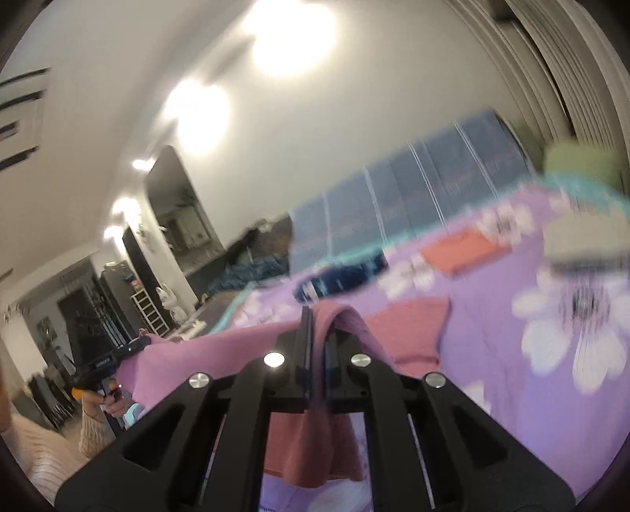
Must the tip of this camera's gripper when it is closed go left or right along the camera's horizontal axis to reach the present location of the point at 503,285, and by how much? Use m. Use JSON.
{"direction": "right", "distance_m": 0.347}

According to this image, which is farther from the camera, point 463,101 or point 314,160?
point 314,160

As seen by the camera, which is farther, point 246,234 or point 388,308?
point 246,234

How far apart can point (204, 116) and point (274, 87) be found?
0.805 meters

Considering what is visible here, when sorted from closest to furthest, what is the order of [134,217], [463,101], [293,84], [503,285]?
[503,285] < [463,101] < [293,84] < [134,217]

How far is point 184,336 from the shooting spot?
1085 millimetres

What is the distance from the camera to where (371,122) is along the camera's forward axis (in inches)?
54.72

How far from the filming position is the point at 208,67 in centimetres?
161.6

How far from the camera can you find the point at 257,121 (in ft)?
5.583

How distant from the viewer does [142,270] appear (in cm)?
359.2

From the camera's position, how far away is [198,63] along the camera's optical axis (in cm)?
155.1

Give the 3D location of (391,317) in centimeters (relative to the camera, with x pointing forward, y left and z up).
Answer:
(48.9, -16.5, -14.8)

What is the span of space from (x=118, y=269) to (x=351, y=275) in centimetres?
500.2

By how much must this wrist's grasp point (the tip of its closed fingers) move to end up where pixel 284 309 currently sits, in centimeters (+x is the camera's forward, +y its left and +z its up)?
(84.6, 12.7, -21.6)

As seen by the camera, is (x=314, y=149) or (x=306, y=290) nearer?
(x=306, y=290)

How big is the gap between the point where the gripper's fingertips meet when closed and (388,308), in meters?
0.446

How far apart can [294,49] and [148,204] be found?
278.4 cm

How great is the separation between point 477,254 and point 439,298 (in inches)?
7.53

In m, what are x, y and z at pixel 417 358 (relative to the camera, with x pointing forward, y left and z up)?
(0.331, -0.163, -0.174)

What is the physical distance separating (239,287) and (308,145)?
1082 millimetres

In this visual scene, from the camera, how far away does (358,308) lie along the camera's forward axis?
0.615 m

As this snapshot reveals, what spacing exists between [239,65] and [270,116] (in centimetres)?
64.3

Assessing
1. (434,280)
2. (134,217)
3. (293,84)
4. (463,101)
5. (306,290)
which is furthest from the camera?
(134,217)

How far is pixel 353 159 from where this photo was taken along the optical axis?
4.994 feet

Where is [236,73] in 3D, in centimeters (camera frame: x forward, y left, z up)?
(161.1, 68.6, 151.2)

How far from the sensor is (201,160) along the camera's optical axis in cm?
206.1

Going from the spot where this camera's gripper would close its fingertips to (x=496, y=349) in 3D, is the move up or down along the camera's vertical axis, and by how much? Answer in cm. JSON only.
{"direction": "down", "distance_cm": 10.5}
